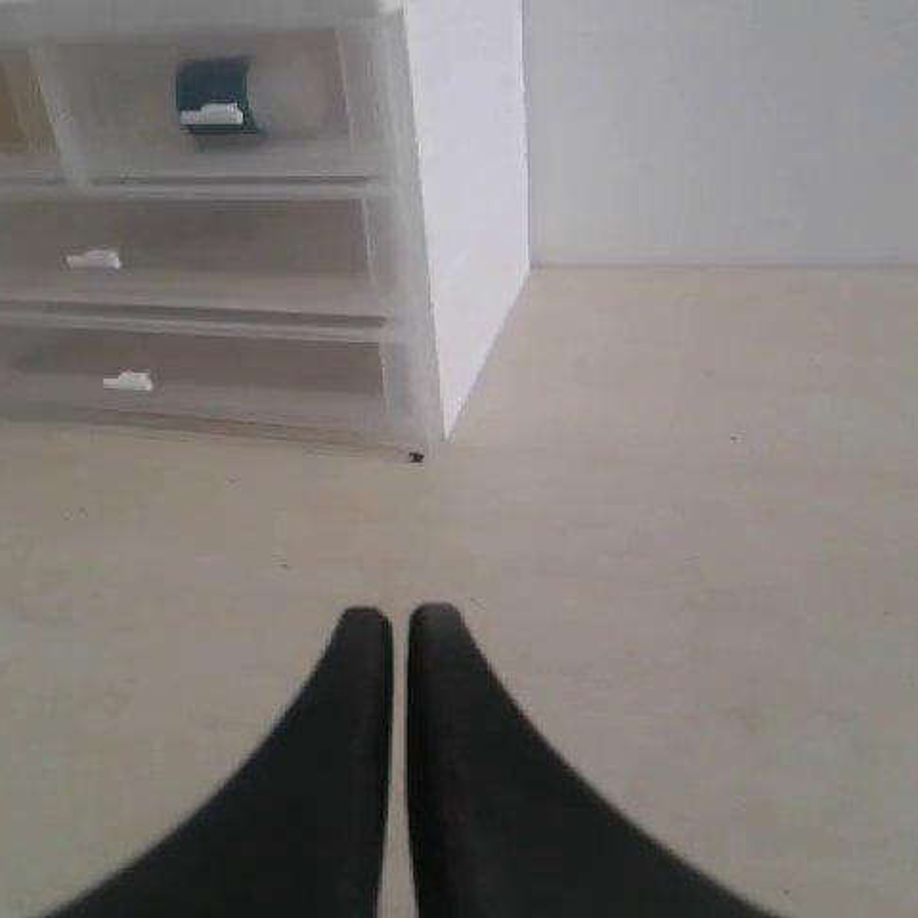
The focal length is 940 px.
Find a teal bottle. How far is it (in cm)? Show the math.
Location: (213, 90)
Edge pixels: (174, 101), (246, 95)
Size in the image = √((246 - 174)² + (101 - 95)²) = 72 px
True size ≈ 3.6 cm
Depth = focal length × true size / size in the image = 940 × 3.6 / 72 = 47.0 cm
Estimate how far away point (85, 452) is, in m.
0.545
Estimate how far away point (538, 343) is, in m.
0.606
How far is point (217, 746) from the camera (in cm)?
35.2
